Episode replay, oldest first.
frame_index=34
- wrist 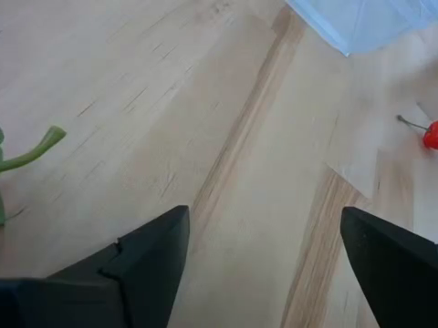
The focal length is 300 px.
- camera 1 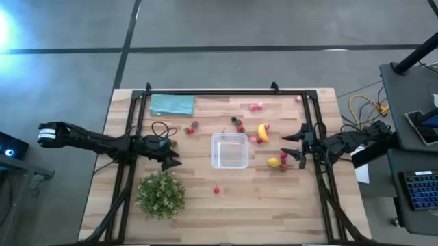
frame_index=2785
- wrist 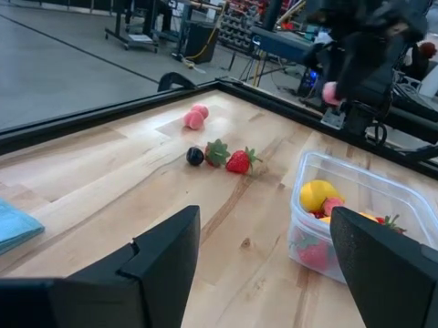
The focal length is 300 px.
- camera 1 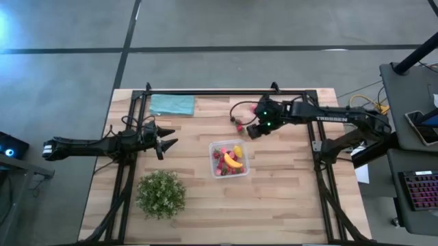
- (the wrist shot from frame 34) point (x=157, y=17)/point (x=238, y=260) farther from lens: point (x=157, y=17)
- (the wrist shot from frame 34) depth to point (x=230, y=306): 11.9 centimetres
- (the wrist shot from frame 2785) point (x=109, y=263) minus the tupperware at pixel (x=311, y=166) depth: -34.4 centimetres
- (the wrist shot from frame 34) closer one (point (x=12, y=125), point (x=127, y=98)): point (x=12, y=125)
